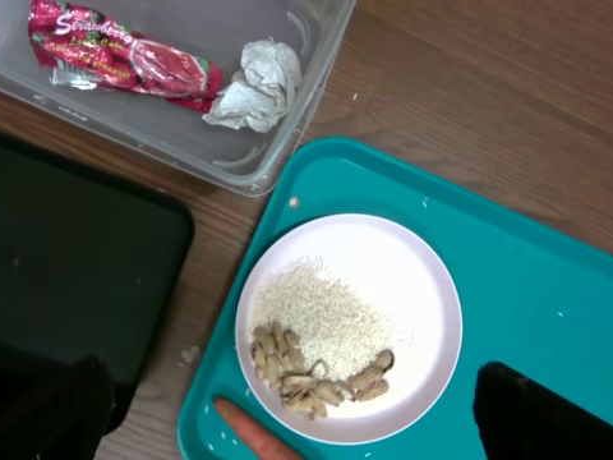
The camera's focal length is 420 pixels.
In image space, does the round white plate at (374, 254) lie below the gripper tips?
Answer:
No
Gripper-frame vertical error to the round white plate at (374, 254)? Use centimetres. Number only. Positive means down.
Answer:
10.1
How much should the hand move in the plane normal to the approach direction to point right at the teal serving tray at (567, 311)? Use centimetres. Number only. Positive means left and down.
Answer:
-24.8, 15.7
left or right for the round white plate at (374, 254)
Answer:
right
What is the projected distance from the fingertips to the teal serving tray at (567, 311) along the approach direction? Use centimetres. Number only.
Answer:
23.4
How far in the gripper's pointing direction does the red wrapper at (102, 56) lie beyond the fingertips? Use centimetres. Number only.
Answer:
26.4
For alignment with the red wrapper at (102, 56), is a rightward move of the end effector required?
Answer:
No
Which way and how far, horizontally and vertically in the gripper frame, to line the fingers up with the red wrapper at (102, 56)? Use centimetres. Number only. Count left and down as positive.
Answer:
14.4, -5.4
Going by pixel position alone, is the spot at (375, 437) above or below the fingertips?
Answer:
Below
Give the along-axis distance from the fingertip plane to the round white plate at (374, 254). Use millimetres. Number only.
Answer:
237
